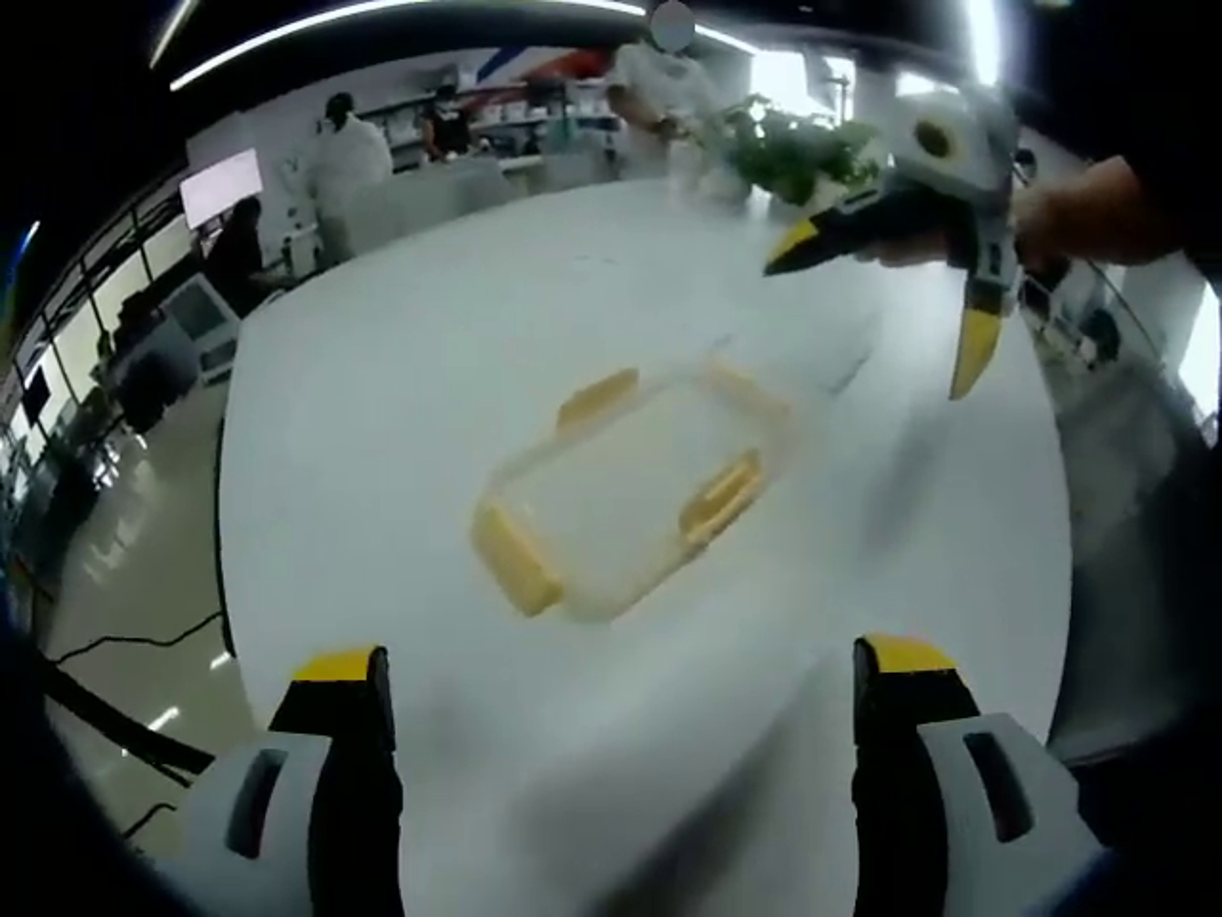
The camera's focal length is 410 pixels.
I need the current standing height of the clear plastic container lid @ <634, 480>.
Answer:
Its top is 0.032 metres up.
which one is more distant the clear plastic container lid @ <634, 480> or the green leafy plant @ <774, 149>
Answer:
The green leafy plant, it's more distant.
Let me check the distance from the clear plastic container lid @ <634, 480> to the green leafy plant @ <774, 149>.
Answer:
Around 0.809 metres.
